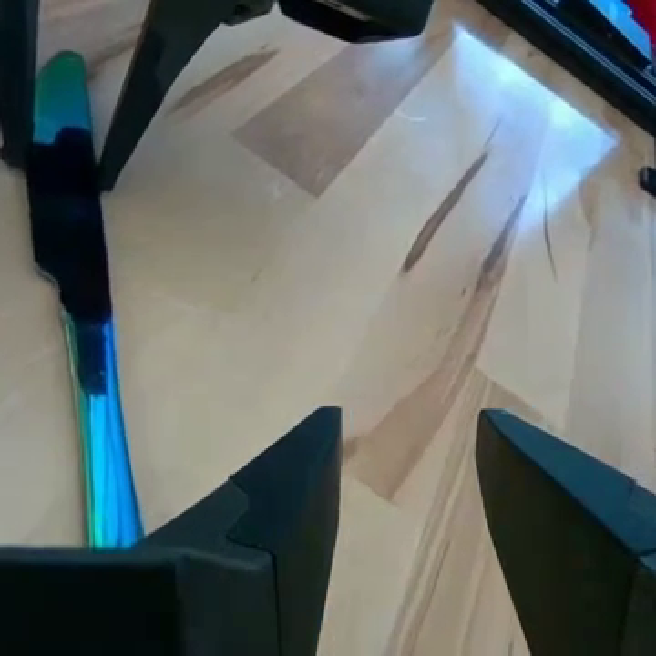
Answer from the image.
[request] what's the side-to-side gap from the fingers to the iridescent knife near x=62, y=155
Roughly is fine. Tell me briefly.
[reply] Estimate: 10 centimetres to the left.
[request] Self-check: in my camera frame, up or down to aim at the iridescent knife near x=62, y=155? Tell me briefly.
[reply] In the picture, up.
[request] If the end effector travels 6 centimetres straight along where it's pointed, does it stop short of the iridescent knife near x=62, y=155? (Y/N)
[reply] Y.
